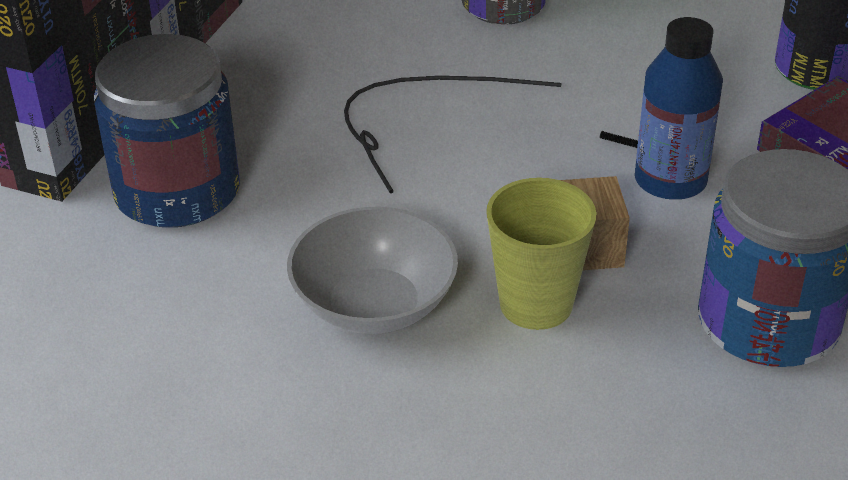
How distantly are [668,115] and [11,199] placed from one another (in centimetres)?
45.8

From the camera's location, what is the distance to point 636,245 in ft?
3.160

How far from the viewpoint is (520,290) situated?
2.886ft

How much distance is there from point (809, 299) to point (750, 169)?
0.275 feet

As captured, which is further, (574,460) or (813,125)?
(813,125)

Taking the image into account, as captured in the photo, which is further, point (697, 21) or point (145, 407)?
point (697, 21)

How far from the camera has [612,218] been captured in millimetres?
918

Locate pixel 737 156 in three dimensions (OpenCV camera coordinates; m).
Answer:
(0.226, -0.060, 1.034)

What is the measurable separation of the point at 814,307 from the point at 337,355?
288mm

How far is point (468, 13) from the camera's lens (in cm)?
118.2

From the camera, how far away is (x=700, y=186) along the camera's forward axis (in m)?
1.000

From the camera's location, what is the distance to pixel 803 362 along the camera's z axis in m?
0.869

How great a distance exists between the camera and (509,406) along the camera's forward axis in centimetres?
85.6

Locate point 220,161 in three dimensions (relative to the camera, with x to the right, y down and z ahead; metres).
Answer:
(-0.137, -0.053, 0.963)

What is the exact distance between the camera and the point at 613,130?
1059 millimetres

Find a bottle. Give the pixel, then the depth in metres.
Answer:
[679, 113], 0.951 metres

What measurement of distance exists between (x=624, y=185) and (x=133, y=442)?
0.388m

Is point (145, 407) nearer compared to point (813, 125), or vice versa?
point (145, 407)
